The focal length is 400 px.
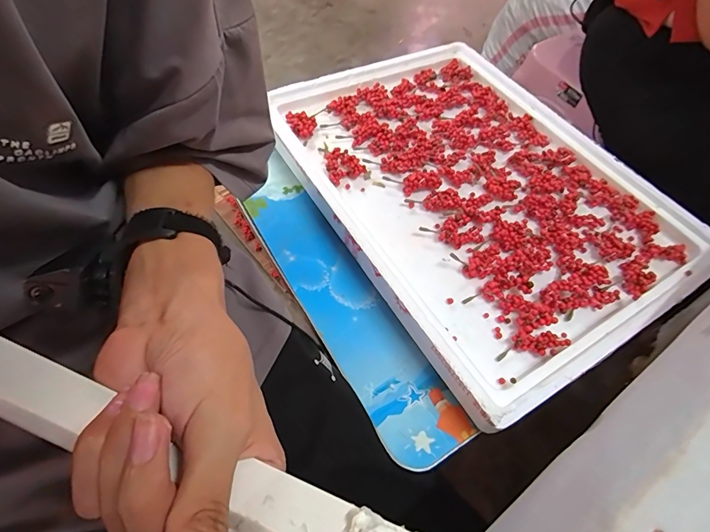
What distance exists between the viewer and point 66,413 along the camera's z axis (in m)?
0.156

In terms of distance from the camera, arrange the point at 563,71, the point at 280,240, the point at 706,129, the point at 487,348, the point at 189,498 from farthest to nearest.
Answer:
1. the point at 563,71
2. the point at 706,129
3. the point at 280,240
4. the point at 487,348
5. the point at 189,498

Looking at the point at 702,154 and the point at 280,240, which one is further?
the point at 702,154

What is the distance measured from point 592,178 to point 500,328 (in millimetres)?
333

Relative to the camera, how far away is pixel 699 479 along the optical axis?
239mm

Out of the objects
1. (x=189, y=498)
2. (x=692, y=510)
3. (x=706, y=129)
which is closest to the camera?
(x=189, y=498)

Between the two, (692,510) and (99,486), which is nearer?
(99,486)

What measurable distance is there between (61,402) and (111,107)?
0.707ft

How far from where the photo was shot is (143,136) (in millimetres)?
282

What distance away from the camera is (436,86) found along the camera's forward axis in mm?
745

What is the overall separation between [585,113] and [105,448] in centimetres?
96.1

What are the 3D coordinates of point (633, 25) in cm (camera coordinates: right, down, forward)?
(49.0, -42.4, 69.1)

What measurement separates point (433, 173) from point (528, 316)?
0.254 metres

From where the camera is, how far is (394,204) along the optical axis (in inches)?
22.91

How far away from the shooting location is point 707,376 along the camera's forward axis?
28.9 cm

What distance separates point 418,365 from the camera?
1.546ft

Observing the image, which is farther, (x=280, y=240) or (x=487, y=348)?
(x=280, y=240)

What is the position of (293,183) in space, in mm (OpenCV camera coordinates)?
(-95, -128, 622)

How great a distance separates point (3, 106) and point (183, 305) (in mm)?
135

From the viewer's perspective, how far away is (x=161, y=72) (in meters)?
0.245

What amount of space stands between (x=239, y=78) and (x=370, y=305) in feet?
1.000

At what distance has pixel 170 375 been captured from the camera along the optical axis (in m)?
0.156

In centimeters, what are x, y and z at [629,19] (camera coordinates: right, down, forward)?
(48.4, -43.4, 69.2)
